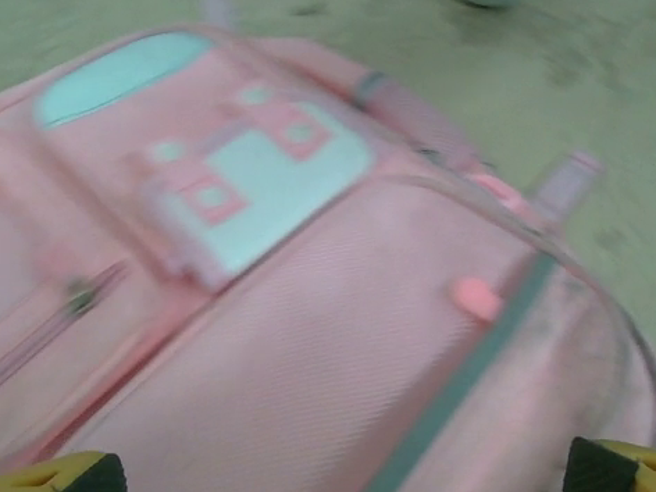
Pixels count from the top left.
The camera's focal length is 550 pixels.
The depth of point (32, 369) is 8.4 inches.
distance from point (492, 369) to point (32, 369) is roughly 7.0 inches
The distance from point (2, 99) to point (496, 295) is 10.9 inches.
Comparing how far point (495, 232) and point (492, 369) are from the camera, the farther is point (495, 232).
